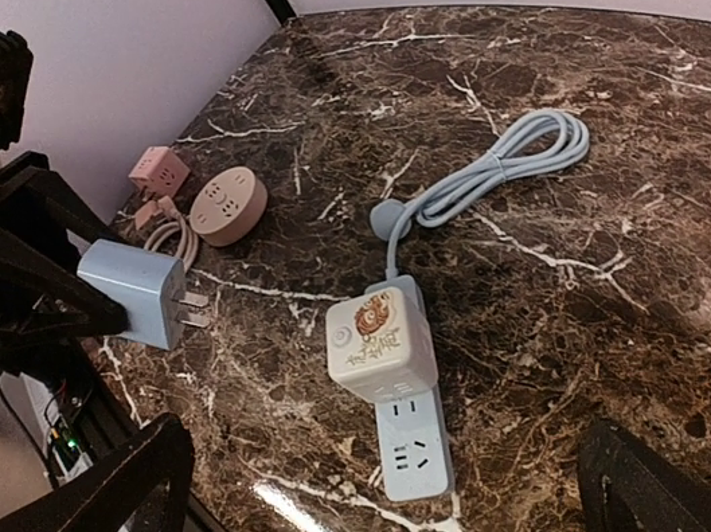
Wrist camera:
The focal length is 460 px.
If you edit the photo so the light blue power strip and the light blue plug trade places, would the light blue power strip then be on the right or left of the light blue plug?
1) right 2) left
2
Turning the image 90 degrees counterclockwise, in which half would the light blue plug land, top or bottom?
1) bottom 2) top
1
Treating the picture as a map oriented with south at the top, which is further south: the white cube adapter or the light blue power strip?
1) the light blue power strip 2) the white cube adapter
2
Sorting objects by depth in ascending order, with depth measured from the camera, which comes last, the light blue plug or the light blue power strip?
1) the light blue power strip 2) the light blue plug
1
